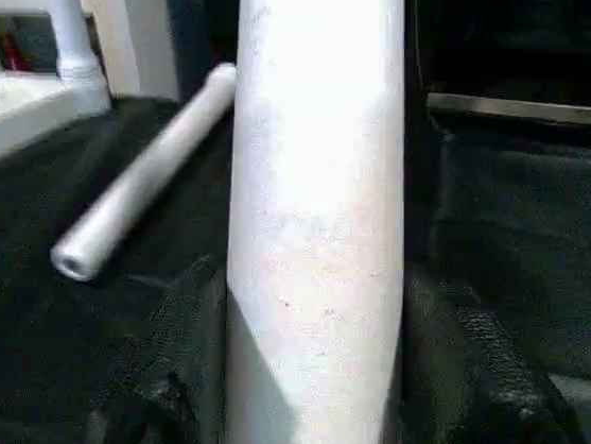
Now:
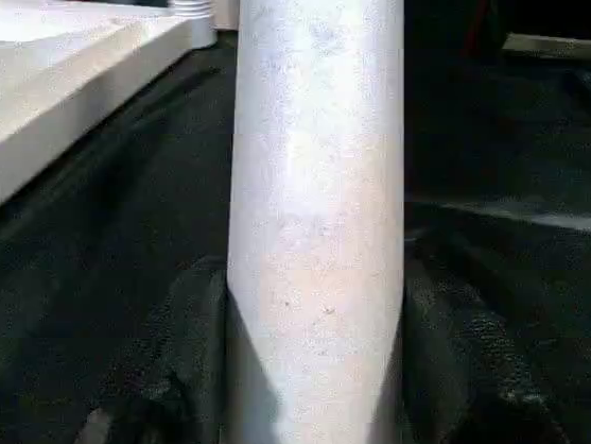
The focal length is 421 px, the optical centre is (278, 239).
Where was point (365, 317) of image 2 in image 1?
moved
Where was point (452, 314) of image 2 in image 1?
on the gripper
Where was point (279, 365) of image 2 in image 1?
moved
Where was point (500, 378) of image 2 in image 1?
on the gripper
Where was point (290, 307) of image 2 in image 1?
moved
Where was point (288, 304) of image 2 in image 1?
moved
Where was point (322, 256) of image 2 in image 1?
moved
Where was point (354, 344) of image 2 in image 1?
moved
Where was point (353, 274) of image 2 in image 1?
moved
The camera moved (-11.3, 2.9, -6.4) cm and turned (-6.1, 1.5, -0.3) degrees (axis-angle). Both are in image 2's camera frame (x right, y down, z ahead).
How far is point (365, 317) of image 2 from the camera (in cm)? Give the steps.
Match in image 1: it moved, so can't triangulate
Depth ~ 8.3 cm
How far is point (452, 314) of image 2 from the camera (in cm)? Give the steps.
Match in image 1: it moves with the camera, so can't triangulate
Depth ~ 7.6 cm
